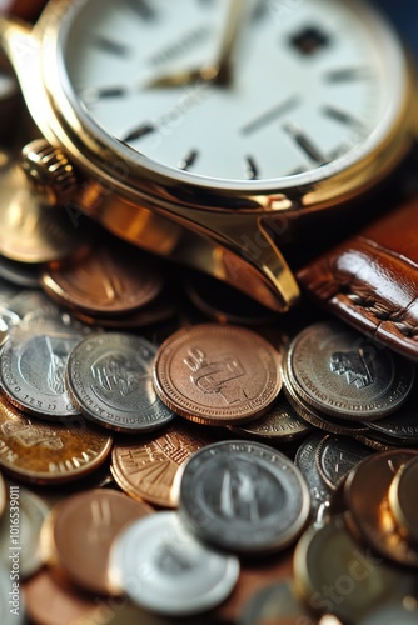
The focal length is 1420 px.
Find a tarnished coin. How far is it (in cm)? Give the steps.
Position in the image: (217, 374)
Opposite edges: (154, 369), (280, 379)
Apparent size = √((280 - 154)² + (379 - 369)²) = 126 px
Actual size ≈ 1.7 cm
Distance = focal length × actual size / apparent size = 1420 × 1.7 / 126 = 19.2 cm
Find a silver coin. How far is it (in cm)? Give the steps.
Position in the image: (244, 496)
Opposite edges: (182, 476), (307, 516)
Apparent size = √((307 - 182)² + (516 - 476)²) = 131 px
Actual size ≈ 1.7 cm
Distance = focal length × actual size / apparent size = 1420 × 1.7 / 131 = 18.4 cm
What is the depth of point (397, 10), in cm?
25.1
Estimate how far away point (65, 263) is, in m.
0.207
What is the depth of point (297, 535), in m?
0.178
